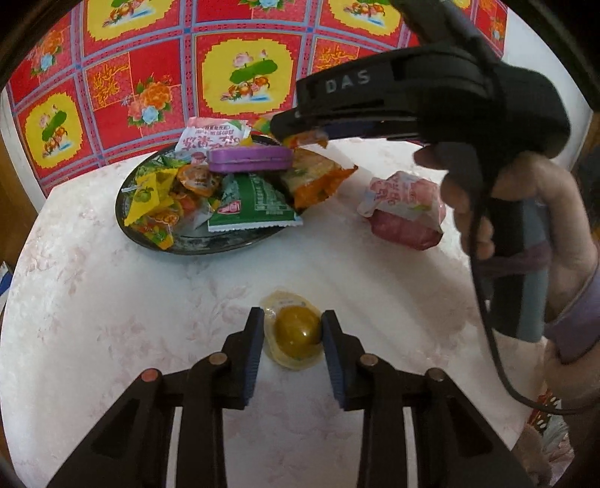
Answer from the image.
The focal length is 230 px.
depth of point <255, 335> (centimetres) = 9.4
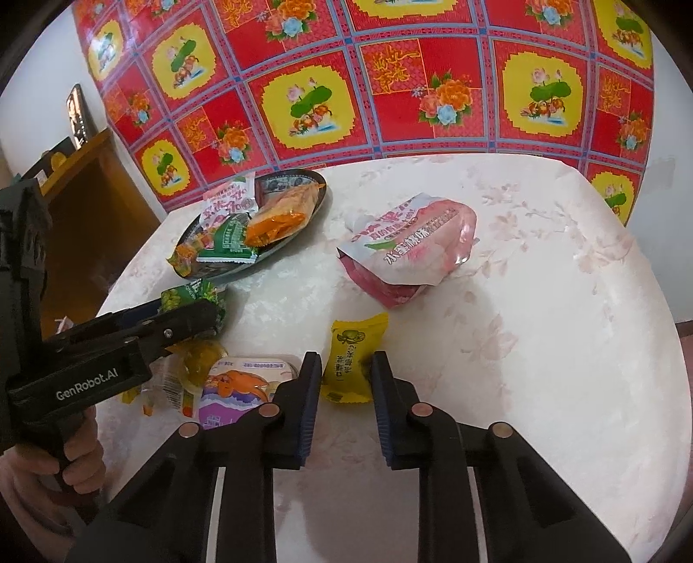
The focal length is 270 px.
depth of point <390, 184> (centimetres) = 23.9
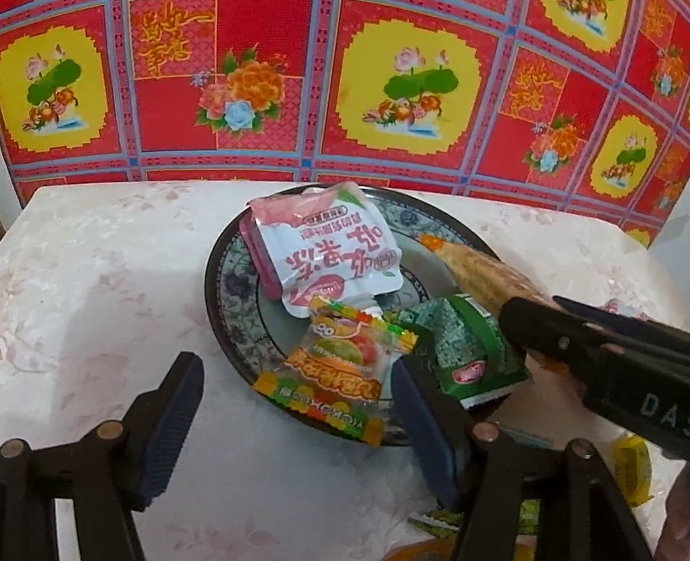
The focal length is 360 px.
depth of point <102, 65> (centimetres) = 18.3
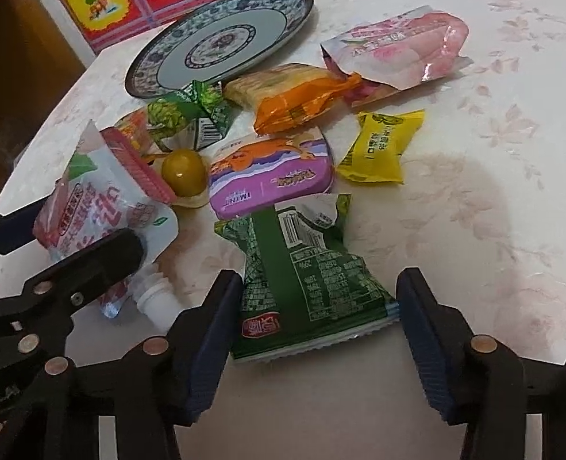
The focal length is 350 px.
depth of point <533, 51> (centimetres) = 15.1
